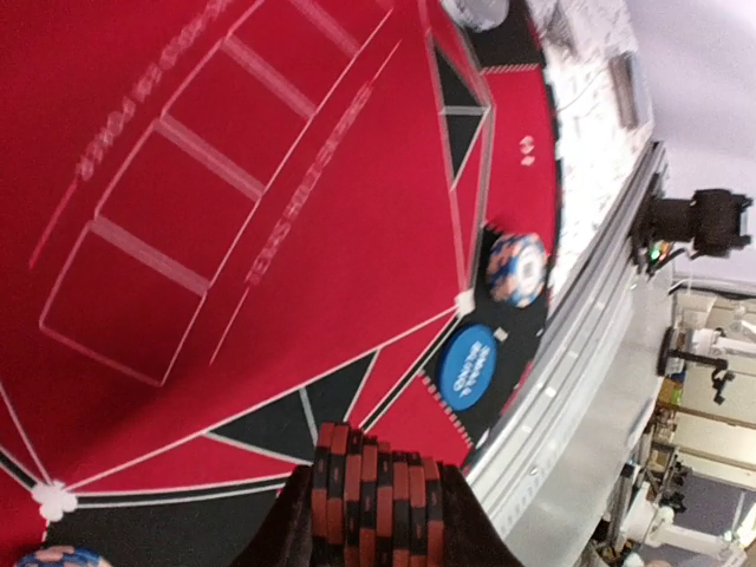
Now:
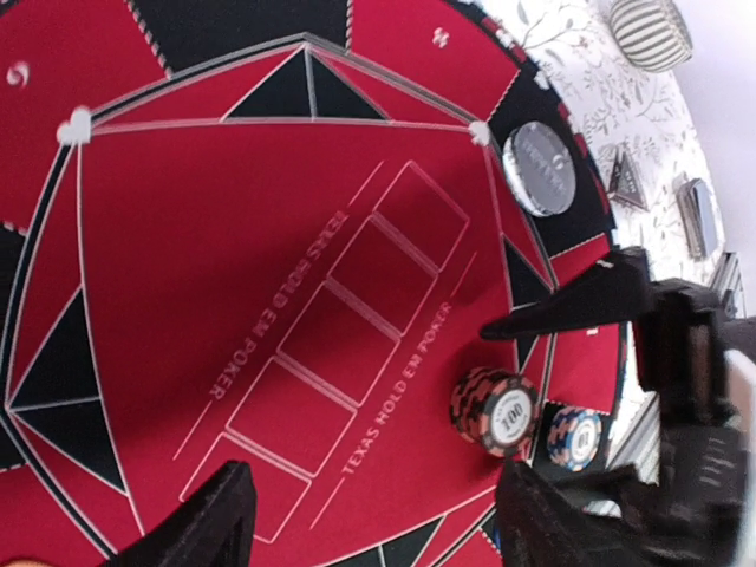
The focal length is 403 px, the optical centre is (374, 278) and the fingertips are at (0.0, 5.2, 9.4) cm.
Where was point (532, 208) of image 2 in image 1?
[463, 19]
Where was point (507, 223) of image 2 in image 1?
[435, 23]
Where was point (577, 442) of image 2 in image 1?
[522, 270]
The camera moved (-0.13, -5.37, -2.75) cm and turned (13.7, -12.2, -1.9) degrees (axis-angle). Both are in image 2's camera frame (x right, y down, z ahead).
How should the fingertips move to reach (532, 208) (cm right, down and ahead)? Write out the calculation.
Match in image 1: (463, 19)
Lens distortion: too large to triangulate
Depth ≈ 22.8 cm
Right of the camera ≈ 9.5 cm
Down from the camera ≈ -4.2 cm
Offset = (right, down, depth) - fingertips = (9.5, -4.2, 22.8) - (0.0, 5.2, 9.4) = (9.5, -9.4, 13.4) cm
Between the fingers? no
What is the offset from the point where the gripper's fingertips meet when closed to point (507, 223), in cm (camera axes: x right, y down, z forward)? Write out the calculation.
Match in image 1: (435, 23)
Lens distortion: too large to triangulate
Depth ≈ 21.9 cm
Right of the camera ≈ 7.5 cm
Down from the camera ≈ -3.1 cm
Offset = (right, down, depth) - fingertips = (7.5, -3.1, 21.9) - (0.0, 5.2, 9.4) = (7.5, -8.3, 12.5) cm
Between the fingers? no
